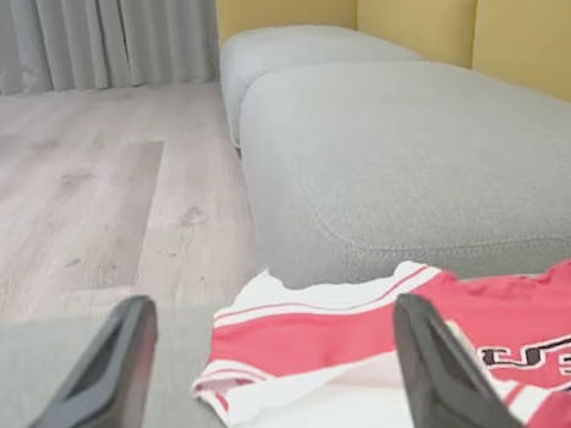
Q1. How far is point [475, 218] from where the picture was taken? Round it.
A1. 0.6 m.

Q2. From where the camera stands, is point [451, 187] or point [144, 26] closer?
A2. Point [451, 187].

Q3. Depth estimate for point [165, 25], please. Round it.
A3. 3.5 m.

Q4. I want to know how far point [475, 218] is from point [108, 407]. Round it.
A4. 0.6 m.

Q5. What's the camera depth reading for point [526, 82]? Round it.
A5. 1.3 m.

